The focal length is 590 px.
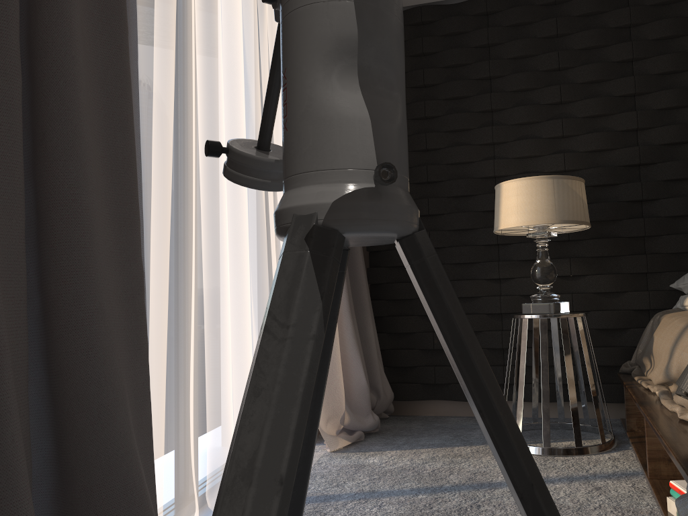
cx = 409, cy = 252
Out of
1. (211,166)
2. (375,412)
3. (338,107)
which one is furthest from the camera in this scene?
(375,412)

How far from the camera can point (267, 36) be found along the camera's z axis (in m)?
2.26

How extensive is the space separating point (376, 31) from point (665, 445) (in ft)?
5.36

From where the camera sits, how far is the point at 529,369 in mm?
3344

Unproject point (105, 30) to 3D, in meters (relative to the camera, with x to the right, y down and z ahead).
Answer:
(-0.53, -0.39, 1.03)

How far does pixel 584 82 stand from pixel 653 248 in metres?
1.02

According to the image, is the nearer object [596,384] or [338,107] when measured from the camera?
[338,107]

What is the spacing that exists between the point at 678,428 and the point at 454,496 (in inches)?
30.7

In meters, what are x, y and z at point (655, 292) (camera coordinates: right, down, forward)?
(1.33, 0.22, 3.18)

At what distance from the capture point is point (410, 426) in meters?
3.23

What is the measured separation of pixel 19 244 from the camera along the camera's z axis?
2.65 feet

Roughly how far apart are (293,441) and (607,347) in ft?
10.3

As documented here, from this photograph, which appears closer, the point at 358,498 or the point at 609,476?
the point at 358,498

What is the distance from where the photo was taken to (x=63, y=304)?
85 centimetres

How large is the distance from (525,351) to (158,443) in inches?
69.0

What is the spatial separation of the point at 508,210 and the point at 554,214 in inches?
8.6

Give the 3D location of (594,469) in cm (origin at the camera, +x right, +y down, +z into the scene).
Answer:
(73, 86, 234)

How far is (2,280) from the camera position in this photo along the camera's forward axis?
0.77 m

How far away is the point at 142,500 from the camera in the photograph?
0.87 meters

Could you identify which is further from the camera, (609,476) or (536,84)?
(536,84)

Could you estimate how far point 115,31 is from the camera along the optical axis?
1.04m

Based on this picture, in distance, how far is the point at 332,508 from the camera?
1.99m

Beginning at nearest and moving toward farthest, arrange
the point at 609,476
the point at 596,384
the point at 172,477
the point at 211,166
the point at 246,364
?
the point at 172,477, the point at 211,166, the point at 246,364, the point at 609,476, the point at 596,384
